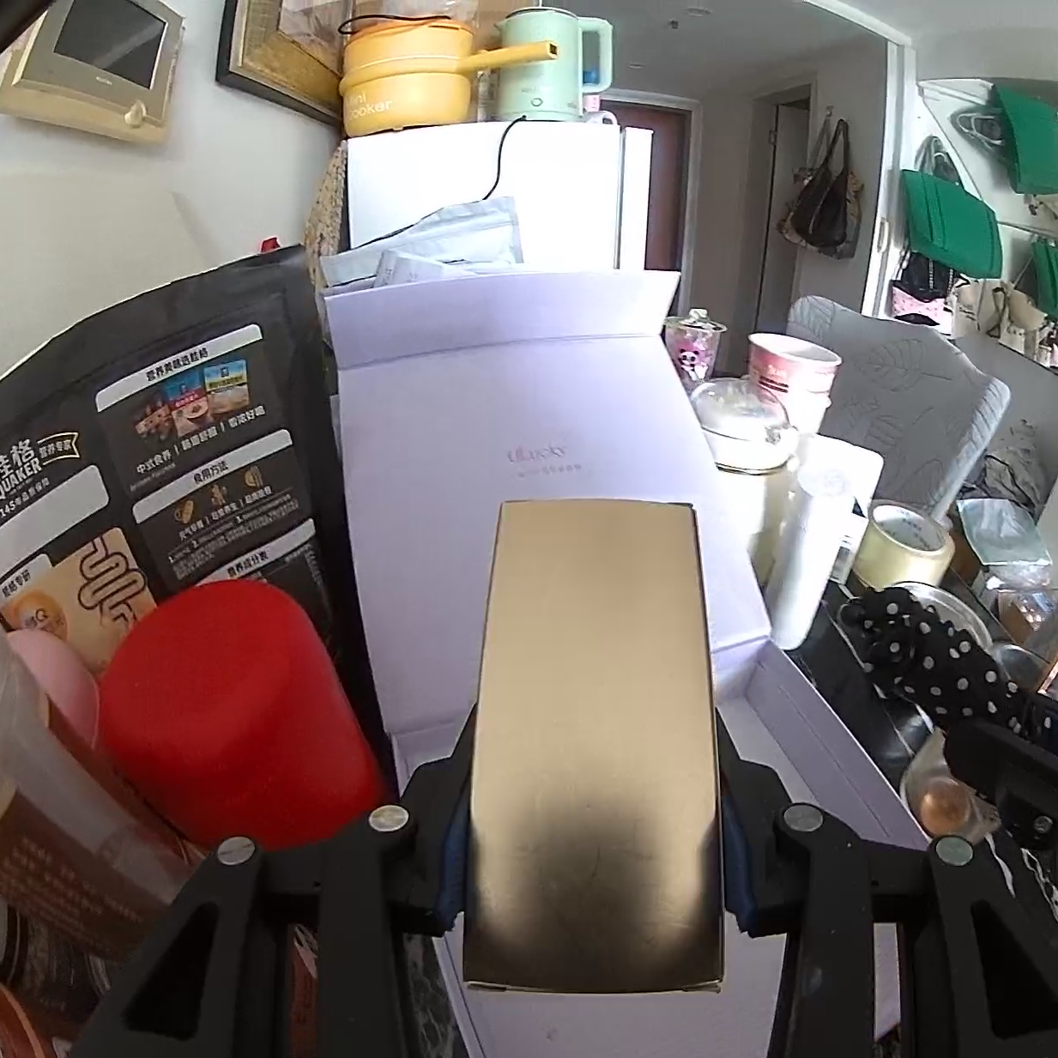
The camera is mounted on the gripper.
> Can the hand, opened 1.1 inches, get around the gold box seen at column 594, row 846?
Nope
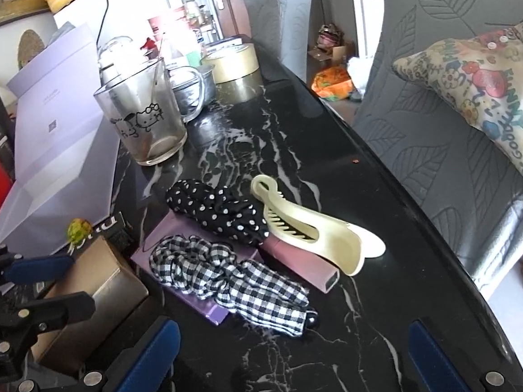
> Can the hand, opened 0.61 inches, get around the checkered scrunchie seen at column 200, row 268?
Nope
